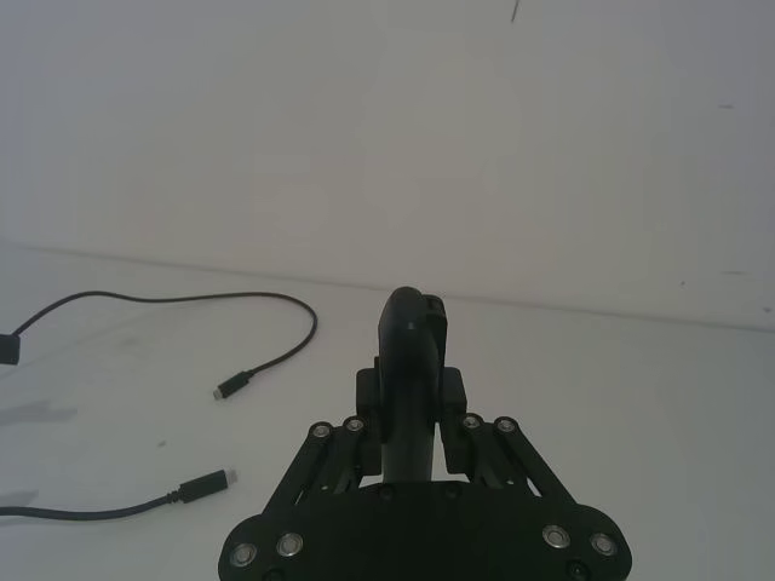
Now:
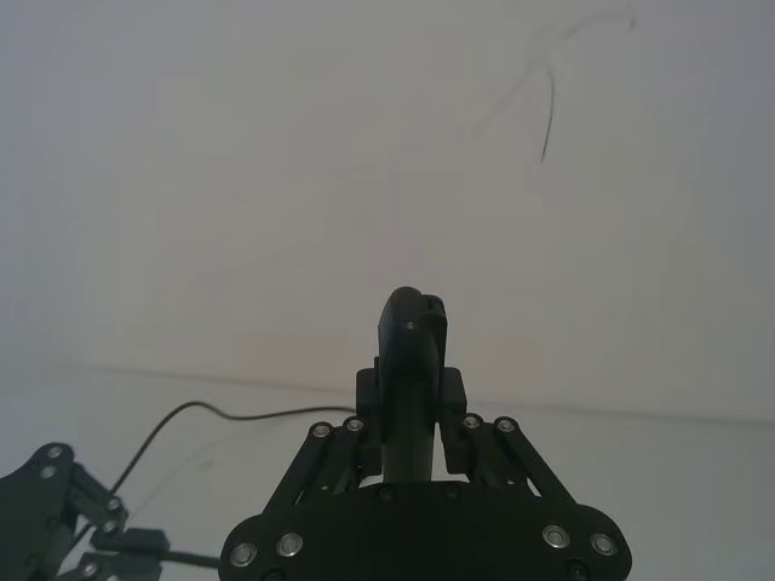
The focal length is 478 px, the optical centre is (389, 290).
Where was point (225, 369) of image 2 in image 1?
[142, 253]
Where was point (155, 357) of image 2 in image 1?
[61, 238]
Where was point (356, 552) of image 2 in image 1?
on the gripper
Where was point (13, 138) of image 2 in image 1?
out of view
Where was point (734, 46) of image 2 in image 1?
out of view
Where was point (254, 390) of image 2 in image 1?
[173, 275]
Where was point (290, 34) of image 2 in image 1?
out of view
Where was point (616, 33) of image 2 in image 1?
out of view
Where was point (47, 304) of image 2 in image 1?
out of view
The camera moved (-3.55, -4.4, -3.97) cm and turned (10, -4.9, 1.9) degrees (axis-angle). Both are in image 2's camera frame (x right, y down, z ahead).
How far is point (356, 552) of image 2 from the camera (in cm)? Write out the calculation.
Match in image 1: it moves with the camera, so can't triangulate
Estimated depth ≈ 9.6 cm
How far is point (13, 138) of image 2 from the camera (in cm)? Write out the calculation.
Match in image 1: out of view, so can't triangulate
Estimated depth ≈ 63.5 cm
